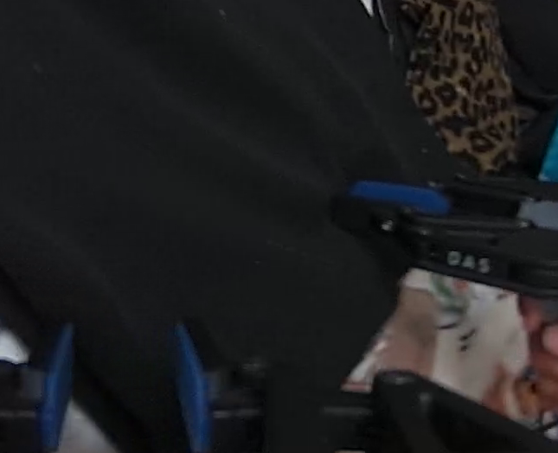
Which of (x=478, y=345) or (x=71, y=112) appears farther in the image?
(x=478, y=345)

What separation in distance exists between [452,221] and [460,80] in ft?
0.733

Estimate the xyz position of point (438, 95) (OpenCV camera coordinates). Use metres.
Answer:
(0.126, -0.097, 0.483)

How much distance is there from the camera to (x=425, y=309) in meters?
0.433

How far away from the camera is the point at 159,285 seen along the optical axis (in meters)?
0.221

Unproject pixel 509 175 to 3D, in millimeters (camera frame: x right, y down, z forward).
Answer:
(216, -42, 568)

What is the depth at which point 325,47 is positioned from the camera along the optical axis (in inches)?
14.55

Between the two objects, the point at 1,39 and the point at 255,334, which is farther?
the point at 255,334

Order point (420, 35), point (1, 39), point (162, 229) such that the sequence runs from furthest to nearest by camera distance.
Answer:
point (420, 35)
point (162, 229)
point (1, 39)

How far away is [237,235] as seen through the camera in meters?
0.264

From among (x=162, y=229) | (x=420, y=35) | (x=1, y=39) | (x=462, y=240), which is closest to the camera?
(x=1, y=39)

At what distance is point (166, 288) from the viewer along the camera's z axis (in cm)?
22.5

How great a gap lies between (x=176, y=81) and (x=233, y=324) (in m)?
0.100

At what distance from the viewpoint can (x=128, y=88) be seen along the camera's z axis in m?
0.229

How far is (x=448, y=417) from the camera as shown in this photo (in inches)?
3.51

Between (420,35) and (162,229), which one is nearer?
(162,229)

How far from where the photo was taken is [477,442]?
3.31 inches

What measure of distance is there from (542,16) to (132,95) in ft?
2.133

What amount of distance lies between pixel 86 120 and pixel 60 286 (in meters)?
0.062

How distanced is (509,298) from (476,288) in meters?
0.080

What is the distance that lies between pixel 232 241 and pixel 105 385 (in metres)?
0.090

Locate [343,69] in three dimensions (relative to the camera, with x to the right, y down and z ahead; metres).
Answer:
(0.040, -0.092, 0.376)

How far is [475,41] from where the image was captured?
503mm
